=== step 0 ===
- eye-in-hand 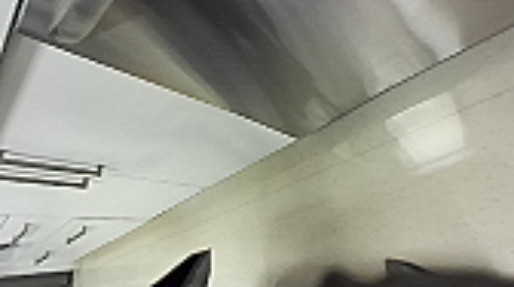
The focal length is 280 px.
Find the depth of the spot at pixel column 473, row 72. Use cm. 71.0cm
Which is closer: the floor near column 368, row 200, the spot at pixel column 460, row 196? the spot at pixel column 460, row 196
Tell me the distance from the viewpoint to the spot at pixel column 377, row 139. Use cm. 82.8cm
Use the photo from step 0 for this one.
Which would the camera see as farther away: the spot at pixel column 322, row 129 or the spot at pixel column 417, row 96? the spot at pixel column 322, row 129
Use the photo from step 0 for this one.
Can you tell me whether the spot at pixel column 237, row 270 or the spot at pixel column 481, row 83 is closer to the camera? the spot at pixel column 481, row 83
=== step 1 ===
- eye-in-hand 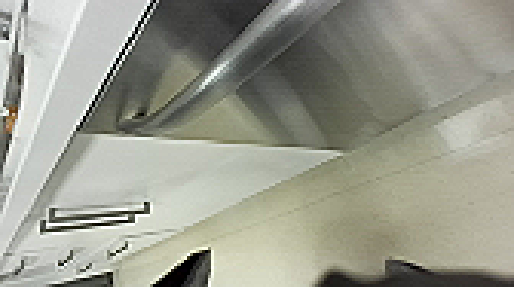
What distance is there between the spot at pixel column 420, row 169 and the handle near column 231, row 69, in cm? 78.2cm
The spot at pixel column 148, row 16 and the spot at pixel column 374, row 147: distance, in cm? 82.9cm
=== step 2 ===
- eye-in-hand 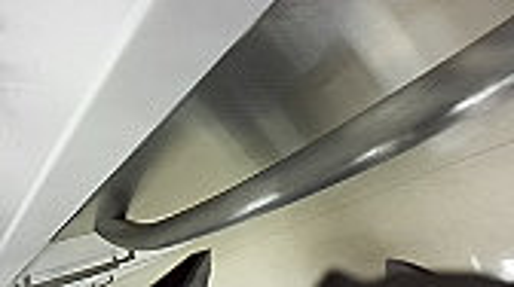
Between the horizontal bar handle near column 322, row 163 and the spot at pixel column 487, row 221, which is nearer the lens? the horizontal bar handle near column 322, row 163
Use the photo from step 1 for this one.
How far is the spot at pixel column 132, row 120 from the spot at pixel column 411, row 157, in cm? 78.5cm
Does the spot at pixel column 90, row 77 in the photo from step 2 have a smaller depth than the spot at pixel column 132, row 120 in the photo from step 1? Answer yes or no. yes
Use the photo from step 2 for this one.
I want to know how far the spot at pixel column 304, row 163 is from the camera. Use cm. 14.3cm
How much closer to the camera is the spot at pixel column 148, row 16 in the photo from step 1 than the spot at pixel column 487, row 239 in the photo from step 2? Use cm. 47.1cm
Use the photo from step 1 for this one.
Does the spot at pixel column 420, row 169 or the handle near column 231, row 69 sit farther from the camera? the spot at pixel column 420, row 169
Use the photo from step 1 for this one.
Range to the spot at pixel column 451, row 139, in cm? 75.7cm
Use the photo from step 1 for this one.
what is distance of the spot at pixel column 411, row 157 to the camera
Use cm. 81.6cm
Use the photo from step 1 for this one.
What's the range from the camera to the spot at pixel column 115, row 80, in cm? 26.2cm
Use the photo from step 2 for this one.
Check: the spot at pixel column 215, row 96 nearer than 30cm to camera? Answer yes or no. yes
